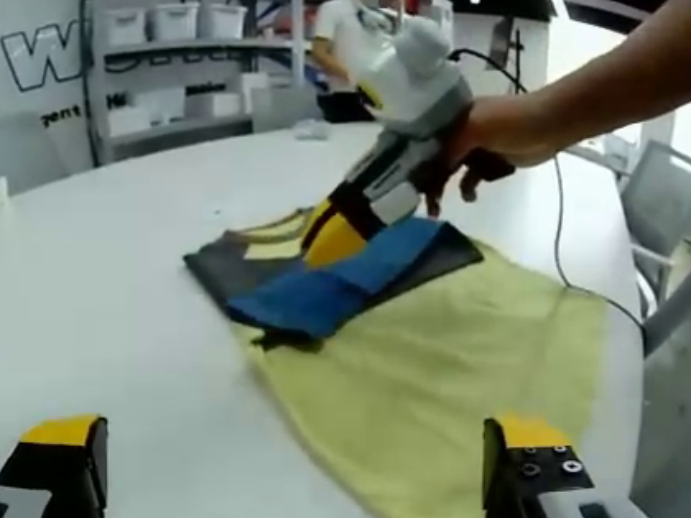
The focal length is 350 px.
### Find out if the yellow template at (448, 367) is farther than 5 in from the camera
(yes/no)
Yes.

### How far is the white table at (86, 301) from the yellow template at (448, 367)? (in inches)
13.9 in.

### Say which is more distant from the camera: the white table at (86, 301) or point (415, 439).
The white table at (86, 301).

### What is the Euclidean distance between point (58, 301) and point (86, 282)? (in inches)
1.8 in.

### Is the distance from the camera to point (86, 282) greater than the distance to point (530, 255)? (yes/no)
No.

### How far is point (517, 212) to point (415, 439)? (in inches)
21.1 in.

